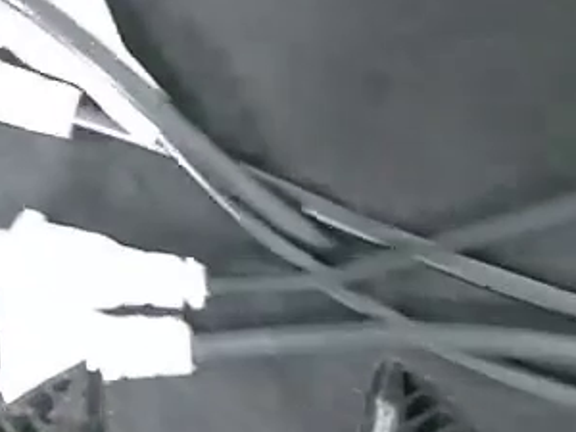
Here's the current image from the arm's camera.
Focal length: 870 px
Where along the depth axis is the plugs near (73,277), counting from the camera in m? No need to be exact. Leave out the unit. 0.17
How far from the camera would you say the spot at (131,336) is in m? No need to be exact. Leave out the unit. 0.17
Give the depth of the spot at (192,273) relative to the camera. (Unit: m) No need to be exact. Leave out the unit. 0.17
What is the Euclidean distance between the spot at (335,177) and the plugs near (73,277) in m? No need to be exact. Leave out the unit. 0.05
Guess how far the spot at (335,177) is from the lens. (Unit: m) No need to be exact. Leave out the unit. 0.17
Quick one: depth of the spot at (62,187) in m? No need to be exact. Leave out the unit. 0.17
what is distance between the spot at (192,273) and the spot at (265,22)
(Unit: m) No need to be exact. Leave out the unit. 0.05
Range to the spot at (39,273) in m? No need to be exact. Leave out the unit. 0.17
